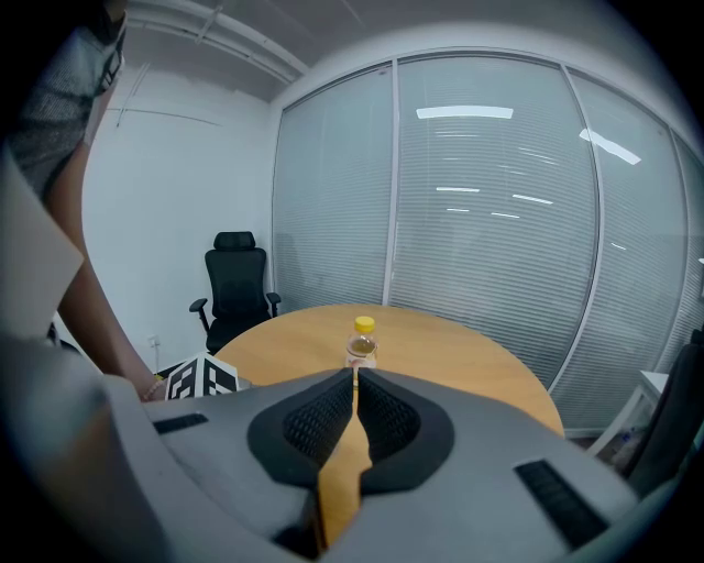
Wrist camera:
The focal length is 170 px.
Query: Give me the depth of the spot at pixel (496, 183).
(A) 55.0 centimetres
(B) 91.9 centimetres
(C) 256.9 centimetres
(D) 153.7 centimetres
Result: A
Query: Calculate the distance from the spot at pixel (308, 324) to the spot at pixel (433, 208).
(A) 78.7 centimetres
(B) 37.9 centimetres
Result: A
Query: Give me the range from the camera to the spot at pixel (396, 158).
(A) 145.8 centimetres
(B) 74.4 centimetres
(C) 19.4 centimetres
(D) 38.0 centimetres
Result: B
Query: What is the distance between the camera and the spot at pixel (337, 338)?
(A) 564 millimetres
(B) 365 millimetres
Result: A
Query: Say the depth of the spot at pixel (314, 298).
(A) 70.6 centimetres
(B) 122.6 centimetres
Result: B
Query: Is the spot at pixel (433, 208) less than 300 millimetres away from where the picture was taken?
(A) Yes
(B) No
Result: B
